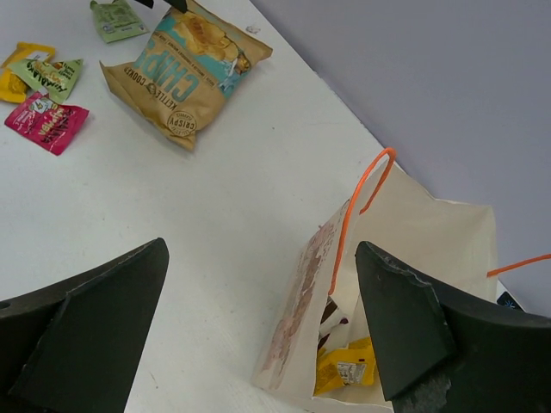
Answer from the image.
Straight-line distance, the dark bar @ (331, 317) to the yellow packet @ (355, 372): 94 mm.
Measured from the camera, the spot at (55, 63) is 571 mm away.
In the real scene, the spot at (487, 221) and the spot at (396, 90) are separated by 364 mm, point to point.
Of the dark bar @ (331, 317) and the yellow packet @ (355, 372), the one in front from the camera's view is the yellow packet.
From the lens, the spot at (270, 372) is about 356 mm away.
